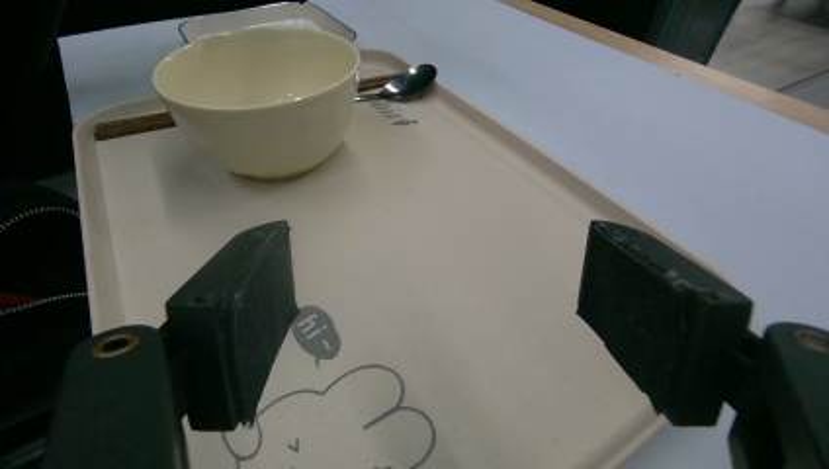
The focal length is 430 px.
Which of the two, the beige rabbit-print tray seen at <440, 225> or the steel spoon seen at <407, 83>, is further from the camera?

The steel spoon

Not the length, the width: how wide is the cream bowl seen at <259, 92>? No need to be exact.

4 inches

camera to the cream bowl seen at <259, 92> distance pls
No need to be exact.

12 inches

